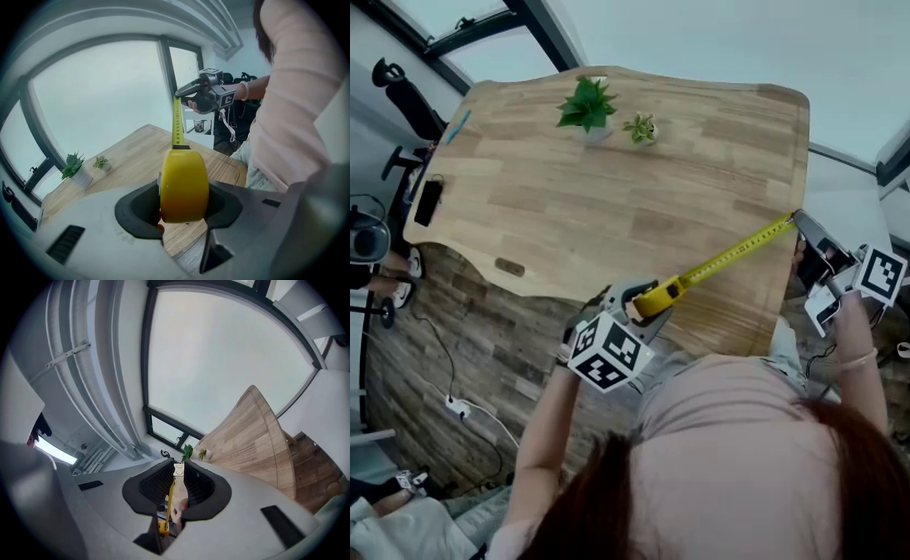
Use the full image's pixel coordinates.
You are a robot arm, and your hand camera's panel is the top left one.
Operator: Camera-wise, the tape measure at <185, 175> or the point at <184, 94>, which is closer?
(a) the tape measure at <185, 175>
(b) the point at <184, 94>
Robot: a
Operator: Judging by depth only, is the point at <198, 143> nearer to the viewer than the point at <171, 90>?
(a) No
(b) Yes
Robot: b
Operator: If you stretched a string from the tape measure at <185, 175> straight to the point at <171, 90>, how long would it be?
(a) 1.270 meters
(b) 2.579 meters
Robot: a
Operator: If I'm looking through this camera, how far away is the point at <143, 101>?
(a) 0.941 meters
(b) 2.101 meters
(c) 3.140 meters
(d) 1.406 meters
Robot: a
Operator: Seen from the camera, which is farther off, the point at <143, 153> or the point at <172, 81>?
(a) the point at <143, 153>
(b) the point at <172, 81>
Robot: b
